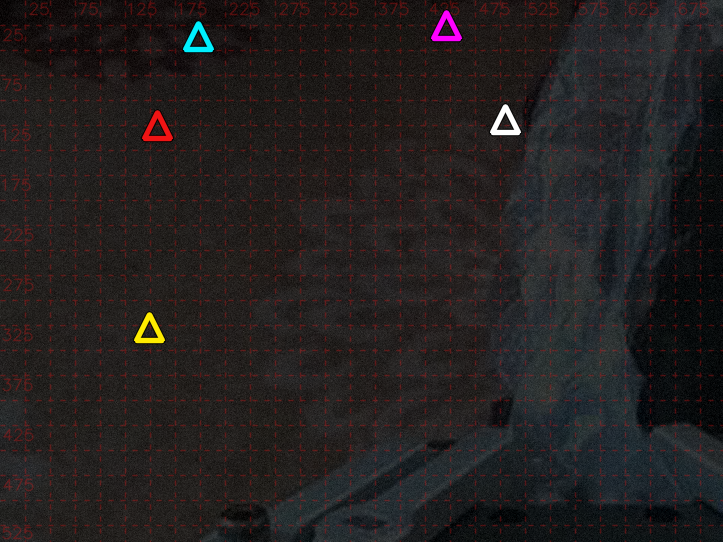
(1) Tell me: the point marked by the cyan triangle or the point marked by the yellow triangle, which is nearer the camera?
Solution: The point marked by the yellow triangle.
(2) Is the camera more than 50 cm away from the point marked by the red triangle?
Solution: Yes.
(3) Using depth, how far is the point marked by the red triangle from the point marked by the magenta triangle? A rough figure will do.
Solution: 28 cm.
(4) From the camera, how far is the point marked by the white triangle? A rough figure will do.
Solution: 85 cm.
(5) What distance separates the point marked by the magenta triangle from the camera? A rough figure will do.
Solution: 96 cm.
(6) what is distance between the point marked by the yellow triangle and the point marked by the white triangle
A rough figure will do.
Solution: 33 cm.
